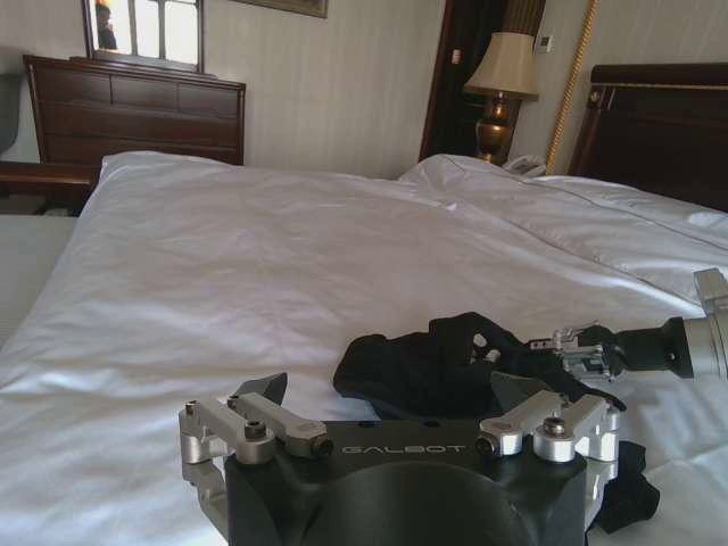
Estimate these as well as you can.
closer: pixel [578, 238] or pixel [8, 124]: pixel [578, 238]
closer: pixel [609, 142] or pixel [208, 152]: pixel [609, 142]
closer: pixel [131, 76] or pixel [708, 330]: pixel [708, 330]
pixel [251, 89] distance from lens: 321 cm
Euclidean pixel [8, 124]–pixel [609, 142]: 326 cm
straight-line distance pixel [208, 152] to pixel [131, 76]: 58 cm
